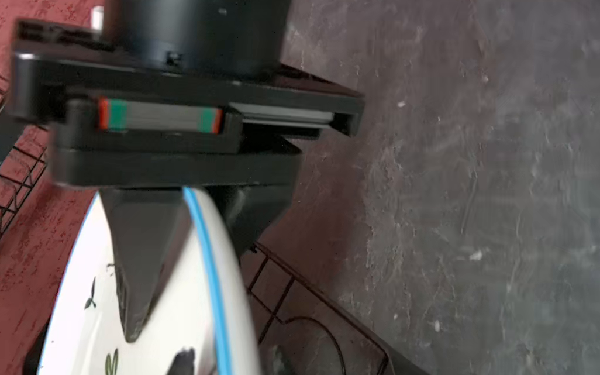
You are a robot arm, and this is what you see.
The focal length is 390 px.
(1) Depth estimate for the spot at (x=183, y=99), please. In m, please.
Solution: Estimated at 0.090m.
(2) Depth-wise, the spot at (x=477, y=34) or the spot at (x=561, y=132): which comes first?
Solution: The spot at (x=561, y=132), it seems.
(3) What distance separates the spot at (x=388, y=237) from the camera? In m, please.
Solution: Approximately 0.311m.
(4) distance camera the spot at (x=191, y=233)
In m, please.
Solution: About 0.114m from the camera.
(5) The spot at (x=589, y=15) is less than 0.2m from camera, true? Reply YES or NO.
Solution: NO
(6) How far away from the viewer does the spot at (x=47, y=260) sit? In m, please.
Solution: Looks like 0.562m.
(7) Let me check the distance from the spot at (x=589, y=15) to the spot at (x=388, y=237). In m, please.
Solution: approx 0.191m
